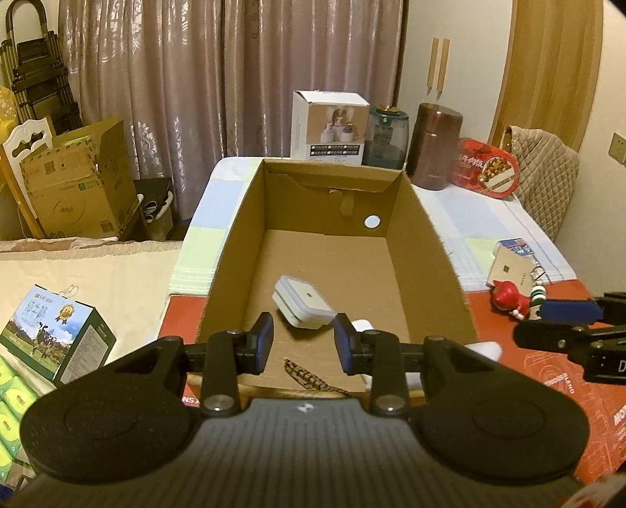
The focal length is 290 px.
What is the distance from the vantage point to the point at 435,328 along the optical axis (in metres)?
0.270

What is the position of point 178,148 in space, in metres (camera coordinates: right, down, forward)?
(-0.714, -0.562, 1.464)

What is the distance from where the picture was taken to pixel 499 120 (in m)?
0.653

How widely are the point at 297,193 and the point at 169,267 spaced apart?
1.739 feet

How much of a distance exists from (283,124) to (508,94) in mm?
1112

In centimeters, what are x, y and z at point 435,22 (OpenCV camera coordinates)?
(52.9, -91.7, 82.6)

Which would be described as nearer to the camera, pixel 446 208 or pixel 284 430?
pixel 284 430

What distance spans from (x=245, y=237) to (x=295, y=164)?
0.472ft

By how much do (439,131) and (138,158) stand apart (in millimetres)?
1605

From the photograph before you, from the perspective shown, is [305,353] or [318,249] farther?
[318,249]

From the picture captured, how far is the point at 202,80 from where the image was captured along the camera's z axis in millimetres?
1263

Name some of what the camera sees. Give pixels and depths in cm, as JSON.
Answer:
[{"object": "white square plastic case", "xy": [303, 305], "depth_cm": 30.8}, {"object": "open brown cardboard box", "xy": [426, 250], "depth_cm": 31.7}]

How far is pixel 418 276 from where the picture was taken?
1.099 feet

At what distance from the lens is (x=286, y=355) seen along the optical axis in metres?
0.318

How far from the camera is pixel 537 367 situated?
290mm

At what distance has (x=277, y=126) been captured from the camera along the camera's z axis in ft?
4.687

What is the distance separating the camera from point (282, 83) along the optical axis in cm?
132.8

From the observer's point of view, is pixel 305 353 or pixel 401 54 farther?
pixel 401 54
